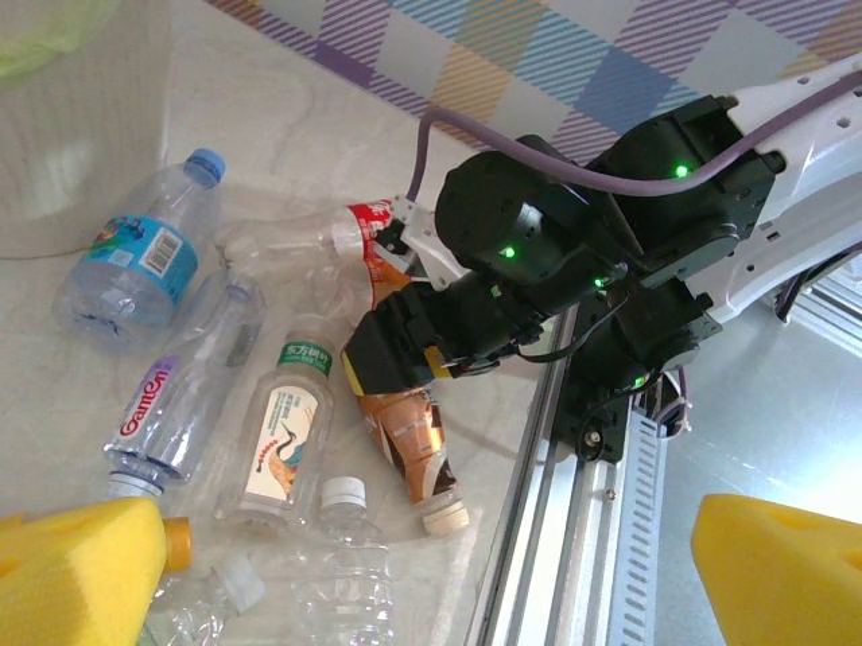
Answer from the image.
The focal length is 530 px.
lateral gap to the white cap at pixel <340, 490> (cm) = left by 5.8
